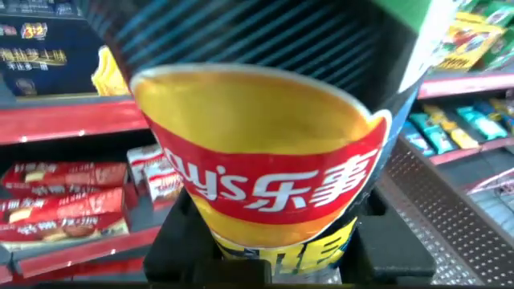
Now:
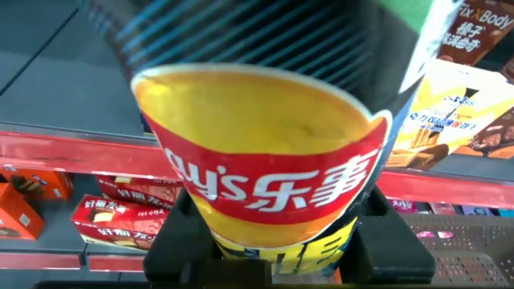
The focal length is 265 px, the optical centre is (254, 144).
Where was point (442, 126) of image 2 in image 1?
hidden
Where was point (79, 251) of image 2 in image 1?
[5, 262]
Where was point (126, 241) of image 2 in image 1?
[55, 234]
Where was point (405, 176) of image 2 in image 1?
hidden
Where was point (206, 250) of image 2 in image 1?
on the gripper
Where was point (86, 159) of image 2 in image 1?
out of view
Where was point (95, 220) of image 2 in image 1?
[11, 221]
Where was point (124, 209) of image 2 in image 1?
[42, 203]
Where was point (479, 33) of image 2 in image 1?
out of view
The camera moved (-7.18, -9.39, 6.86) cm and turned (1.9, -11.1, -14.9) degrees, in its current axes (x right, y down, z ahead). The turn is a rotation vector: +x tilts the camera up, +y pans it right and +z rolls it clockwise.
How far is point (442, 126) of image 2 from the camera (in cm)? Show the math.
Match in image 1: hidden, so can't triangulate
Estimated depth ~ 28.2 cm
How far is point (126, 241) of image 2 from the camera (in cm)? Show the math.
Match in image 1: (55, 234)
Lens distortion: small
With the camera's turn undone = (55, 234) rotated by (-1.9, 11.1, 14.9) degrees = (109, 190)
Shift in y = 190 - 241 = -51 px
Pixels from centre = 190 - 144 = 46 px
Depth = (focal length * move down - pixels from centre * move ahead) / shift = (265 * (-9.39) - 46 * 6.86) / (-51) = (-2488.35 - 315.56) / (-51) = -2803.91 / (-51) = 55.0 cm
